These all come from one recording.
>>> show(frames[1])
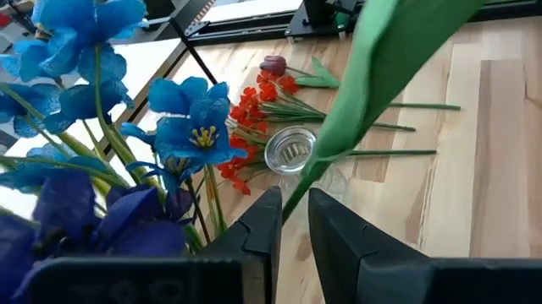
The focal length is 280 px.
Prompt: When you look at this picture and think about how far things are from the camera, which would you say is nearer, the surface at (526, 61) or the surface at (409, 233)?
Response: the surface at (409, 233)

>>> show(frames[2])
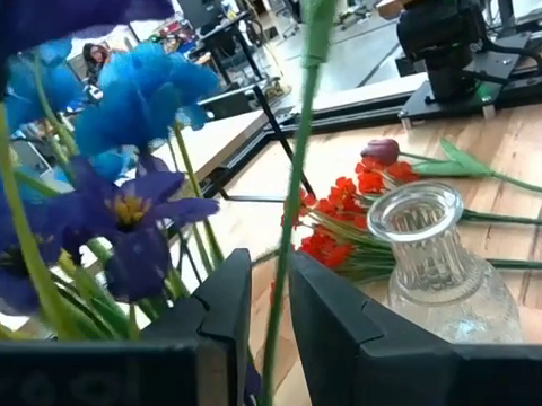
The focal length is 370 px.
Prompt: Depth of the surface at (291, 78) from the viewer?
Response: ~428.4cm

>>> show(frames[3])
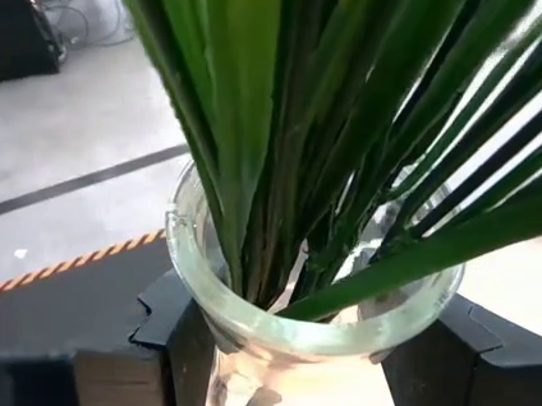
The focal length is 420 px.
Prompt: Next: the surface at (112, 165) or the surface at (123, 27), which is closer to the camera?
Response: the surface at (112, 165)

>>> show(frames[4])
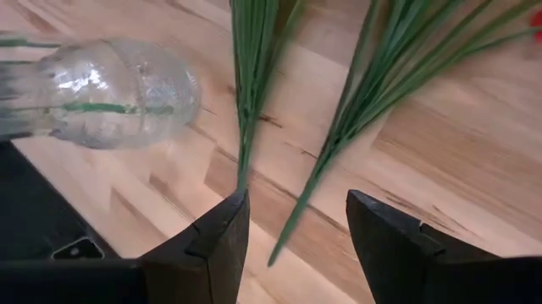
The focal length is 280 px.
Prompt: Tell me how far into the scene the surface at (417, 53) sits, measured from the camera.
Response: ~13.4cm

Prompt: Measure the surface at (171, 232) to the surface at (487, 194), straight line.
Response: ~26.0cm

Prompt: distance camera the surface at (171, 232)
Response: ~27.4cm

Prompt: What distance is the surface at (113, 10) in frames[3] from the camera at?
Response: ~288.3cm

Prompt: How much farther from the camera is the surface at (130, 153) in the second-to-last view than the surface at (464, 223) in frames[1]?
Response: 172.6cm

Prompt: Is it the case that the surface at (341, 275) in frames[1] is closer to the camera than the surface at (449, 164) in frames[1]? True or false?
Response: true

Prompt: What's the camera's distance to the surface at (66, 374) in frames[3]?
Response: ~3.5cm

